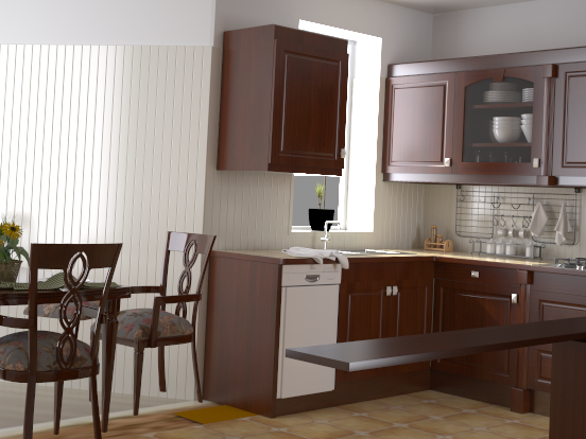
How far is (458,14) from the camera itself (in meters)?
6.27

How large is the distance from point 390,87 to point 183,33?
1534mm

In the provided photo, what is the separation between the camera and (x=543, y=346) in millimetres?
5086

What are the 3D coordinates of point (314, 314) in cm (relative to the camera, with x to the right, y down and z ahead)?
(12, 50, 499)

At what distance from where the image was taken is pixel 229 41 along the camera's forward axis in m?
5.19

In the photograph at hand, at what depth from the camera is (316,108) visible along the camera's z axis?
16.8 ft

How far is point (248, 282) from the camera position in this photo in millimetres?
4988

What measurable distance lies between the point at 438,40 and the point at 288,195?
1.70 metres

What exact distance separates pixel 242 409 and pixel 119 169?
1.50 meters

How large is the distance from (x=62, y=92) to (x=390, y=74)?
2.10 meters

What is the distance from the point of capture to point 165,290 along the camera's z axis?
14.4 feet

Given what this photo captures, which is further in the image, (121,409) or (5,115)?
(5,115)

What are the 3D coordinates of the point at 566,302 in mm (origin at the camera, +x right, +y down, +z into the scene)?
(1460, 445, 4978)

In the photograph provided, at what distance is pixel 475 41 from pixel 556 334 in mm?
4025

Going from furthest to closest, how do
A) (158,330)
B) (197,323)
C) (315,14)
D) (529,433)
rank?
(315,14) → (197,323) → (529,433) → (158,330)

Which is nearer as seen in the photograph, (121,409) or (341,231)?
(121,409)

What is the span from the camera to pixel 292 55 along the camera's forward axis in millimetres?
4985

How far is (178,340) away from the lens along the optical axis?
4115mm

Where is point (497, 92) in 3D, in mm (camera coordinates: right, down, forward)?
(1210, -750, 5470)

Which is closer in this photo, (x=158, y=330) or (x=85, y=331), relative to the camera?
(x=158, y=330)

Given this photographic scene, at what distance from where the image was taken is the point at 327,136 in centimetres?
518

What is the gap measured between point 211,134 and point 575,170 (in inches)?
79.4

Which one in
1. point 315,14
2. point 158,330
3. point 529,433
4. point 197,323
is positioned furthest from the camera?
point 315,14
